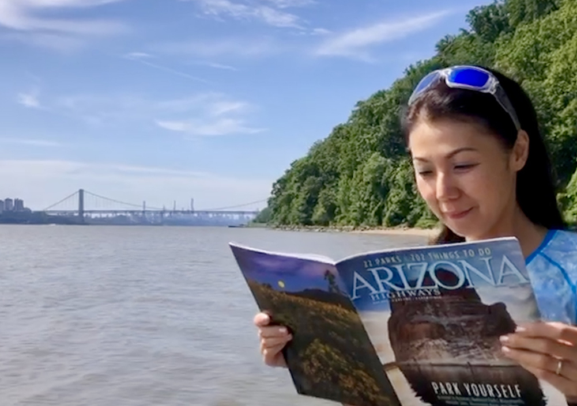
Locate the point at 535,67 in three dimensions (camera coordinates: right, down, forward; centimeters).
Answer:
(1291, -708, 4071)

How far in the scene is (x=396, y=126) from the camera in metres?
1.78

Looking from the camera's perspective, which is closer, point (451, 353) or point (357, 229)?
point (451, 353)

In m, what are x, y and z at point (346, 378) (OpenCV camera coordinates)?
(0.12, 0.35, 1.56)

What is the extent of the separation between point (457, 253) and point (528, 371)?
0.75 feet

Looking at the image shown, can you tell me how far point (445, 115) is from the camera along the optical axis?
4.95 ft

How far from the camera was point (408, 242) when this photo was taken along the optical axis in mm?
40366

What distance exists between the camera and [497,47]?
56.1 meters

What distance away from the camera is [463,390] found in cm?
136

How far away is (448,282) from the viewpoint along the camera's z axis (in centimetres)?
128

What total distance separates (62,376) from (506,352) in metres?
7.42

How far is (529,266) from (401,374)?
307mm

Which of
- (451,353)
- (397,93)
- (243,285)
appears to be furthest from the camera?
(397,93)

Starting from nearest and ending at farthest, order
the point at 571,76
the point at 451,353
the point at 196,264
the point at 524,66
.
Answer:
1. the point at 451,353
2. the point at 196,264
3. the point at 571,76
4. the point at 524,66

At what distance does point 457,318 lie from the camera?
1.30m

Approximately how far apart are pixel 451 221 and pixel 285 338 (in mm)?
425

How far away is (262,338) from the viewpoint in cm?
168

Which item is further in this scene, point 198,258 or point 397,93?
point 397,93

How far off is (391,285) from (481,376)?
0.70 ft

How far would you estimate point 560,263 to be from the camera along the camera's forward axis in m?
1.38

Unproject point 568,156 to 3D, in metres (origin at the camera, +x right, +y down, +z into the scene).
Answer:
(12.38, -2.04, 34.56)

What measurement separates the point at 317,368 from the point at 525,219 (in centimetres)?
52

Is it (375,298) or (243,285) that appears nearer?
(375,298)
